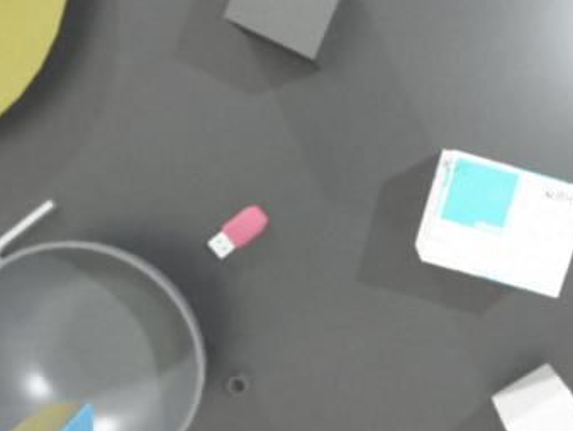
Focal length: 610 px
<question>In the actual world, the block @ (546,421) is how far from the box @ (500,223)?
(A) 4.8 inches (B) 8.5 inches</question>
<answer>A</answer>
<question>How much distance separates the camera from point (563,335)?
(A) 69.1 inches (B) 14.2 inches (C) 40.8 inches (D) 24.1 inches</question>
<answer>B</answer>
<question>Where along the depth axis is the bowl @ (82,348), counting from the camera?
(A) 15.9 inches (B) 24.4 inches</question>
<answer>A</answer>
